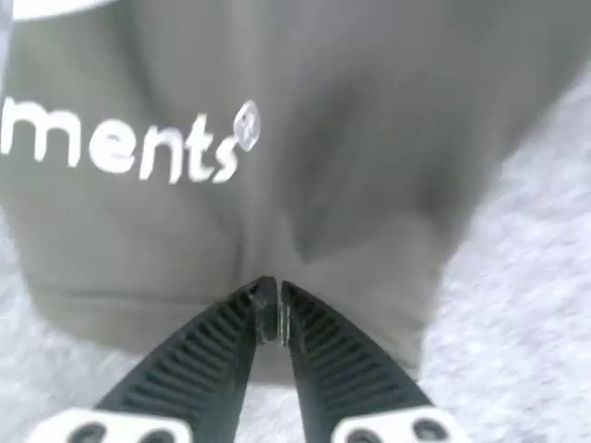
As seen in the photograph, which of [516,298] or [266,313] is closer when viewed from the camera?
[266,313]

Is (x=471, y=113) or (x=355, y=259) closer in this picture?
(x=471, y=113)

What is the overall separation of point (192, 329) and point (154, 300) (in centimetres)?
6.3

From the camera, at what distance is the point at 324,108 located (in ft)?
0.437

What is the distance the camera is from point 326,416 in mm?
82

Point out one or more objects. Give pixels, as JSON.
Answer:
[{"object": "dark green shirt", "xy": [277, 157]}]

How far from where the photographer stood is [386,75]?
129 mm

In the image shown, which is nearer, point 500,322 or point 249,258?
point 249,258

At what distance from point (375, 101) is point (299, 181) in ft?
0.118

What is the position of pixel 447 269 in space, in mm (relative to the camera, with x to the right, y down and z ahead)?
(57, 19, 166)

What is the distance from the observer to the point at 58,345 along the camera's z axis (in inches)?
7.43

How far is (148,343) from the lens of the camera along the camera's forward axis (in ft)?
0.565

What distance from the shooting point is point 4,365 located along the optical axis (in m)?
0.194

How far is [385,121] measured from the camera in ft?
0.449

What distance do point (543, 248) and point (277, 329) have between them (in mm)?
111

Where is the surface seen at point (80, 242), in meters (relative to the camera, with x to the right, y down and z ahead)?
(-0.081, 0.007, 0.152)

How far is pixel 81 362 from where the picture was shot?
19.2 centimetres

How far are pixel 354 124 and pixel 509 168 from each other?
0.060 metres
